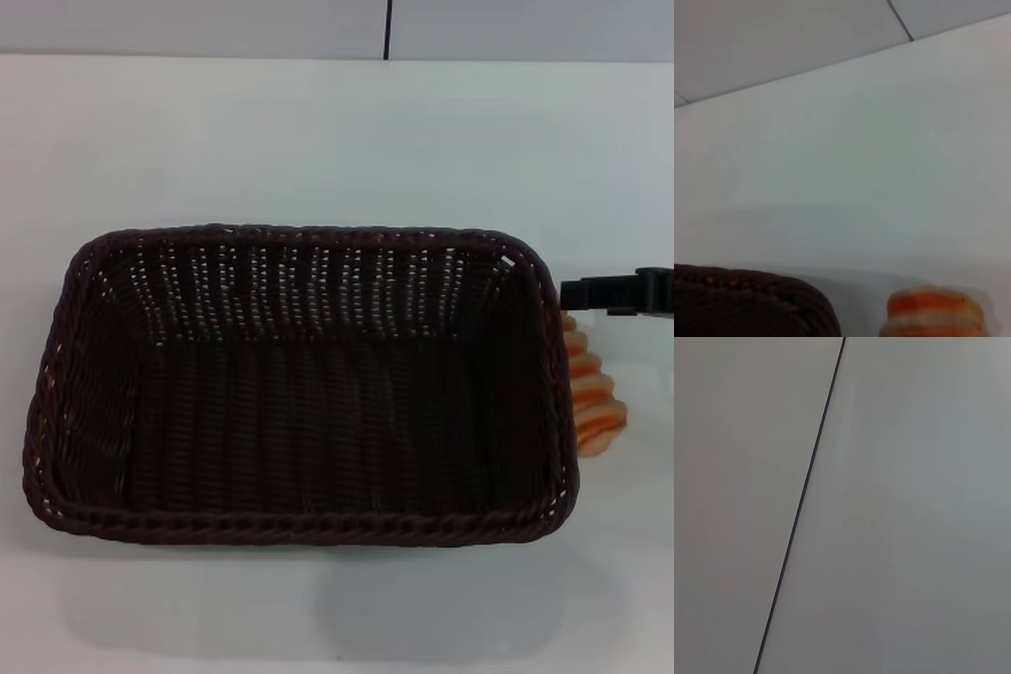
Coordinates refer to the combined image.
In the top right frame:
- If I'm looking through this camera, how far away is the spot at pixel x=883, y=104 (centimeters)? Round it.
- 42 centimeters
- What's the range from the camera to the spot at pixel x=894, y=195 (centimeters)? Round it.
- 34 centimeters
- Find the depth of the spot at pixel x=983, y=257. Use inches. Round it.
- 11 inches
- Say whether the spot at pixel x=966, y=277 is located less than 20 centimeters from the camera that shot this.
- nope
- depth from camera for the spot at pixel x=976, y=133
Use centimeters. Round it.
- 33 centimeters
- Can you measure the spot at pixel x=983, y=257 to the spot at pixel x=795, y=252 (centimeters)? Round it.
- 16 centimeters
